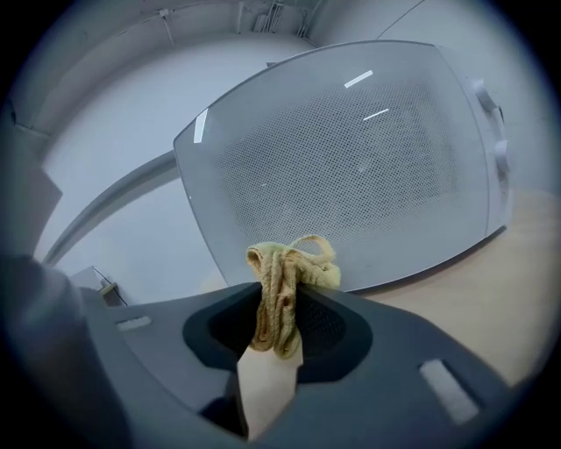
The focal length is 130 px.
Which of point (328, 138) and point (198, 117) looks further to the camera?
point (198, 117)

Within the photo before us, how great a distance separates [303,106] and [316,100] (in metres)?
0.012

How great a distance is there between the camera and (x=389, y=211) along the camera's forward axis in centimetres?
9.3

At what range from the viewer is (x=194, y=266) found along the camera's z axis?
0.987 meters

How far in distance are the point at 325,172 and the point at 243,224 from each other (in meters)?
0.093

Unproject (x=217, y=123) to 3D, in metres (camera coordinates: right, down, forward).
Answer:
(-0.065, -0.099, 0.111)

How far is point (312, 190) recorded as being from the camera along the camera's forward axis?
0.352ft

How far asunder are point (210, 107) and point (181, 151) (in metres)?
0.066

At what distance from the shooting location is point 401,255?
0.097 metres

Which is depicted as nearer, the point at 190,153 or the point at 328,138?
the point at 328,138

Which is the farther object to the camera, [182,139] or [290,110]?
[182,139]

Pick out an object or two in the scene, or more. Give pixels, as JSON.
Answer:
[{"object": "crumpled yellow cloth", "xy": [294, 267]}]

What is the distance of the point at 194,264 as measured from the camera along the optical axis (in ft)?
3.237

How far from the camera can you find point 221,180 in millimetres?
128

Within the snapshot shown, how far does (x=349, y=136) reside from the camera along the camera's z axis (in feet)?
0.286

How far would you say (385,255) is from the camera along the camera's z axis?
103mm

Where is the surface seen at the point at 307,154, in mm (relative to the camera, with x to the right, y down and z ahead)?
(21, -53, 100)

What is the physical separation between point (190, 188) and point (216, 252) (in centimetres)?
8.6
